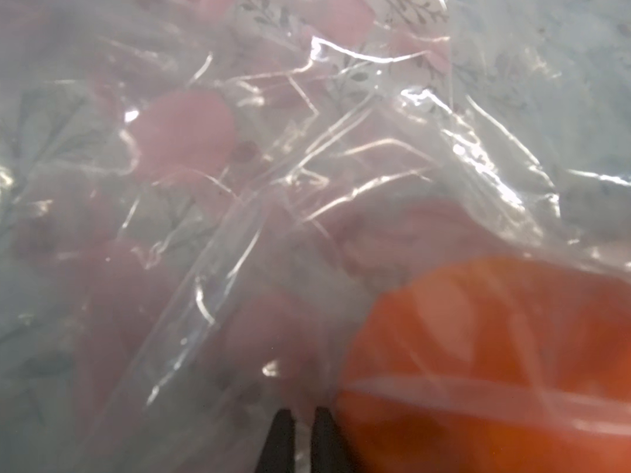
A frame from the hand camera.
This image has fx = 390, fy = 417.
A string stretched from the surface at x=80, y=209 to the surface at x=75, y=120 would measure 2.4 cm.
The distance from the surface at x=77, y=61 to the surface at x=201, y=417 is 9.8 cm.
The range from the camera to the surface at x=71, y=425 is 9.8 cm.
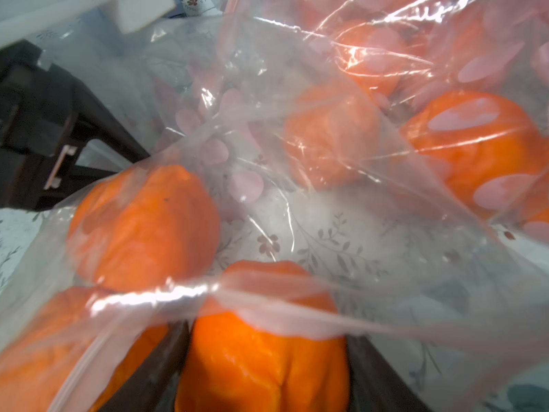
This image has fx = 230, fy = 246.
A string stretched from the surface at x=45, y=197 to the surface at x=455, y=290 would measure 25.8 cm.
The distance from the surface at x=201, y=365 to the surface at x=176, y=118 is 18.7 cm.
The range from the camera to the surface at x=389, y=250 is 16.6 cm.
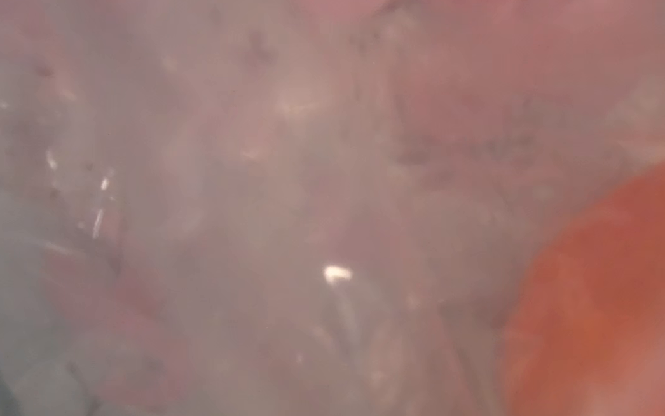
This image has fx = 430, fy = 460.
A string stretched from the surface at x=161, y=298 to the surface at x=84, y=52 would measure 5.8 cm.
The distance from the surface at x=166, y=296 to the surface at x=53, y=193 is 3.4 cm.
The range from the camera to the surface at x=161, y=298 is 10.5 cm.
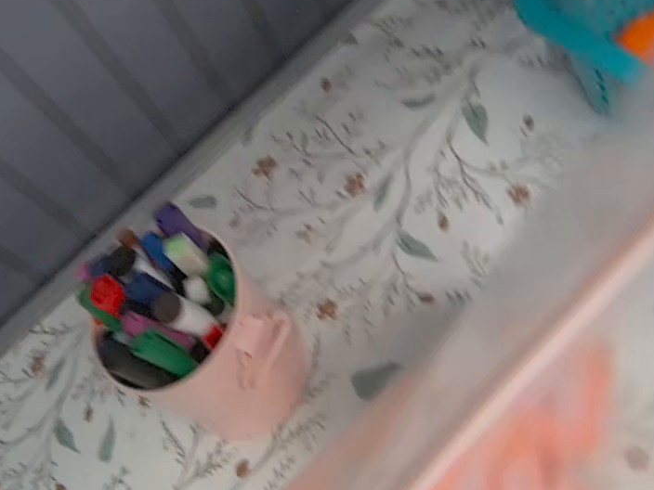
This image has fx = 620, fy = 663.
A string stretched from the surface at x=7, y=161 to the surface at x=54, y=380 would measure 16.3 cm.
The distance from the surface at x=54, y=192 to the surface at x=507, y=220 is 33.5 cm.
The range from the camera to the surface at x=54, y=192 is 47.6 cm.
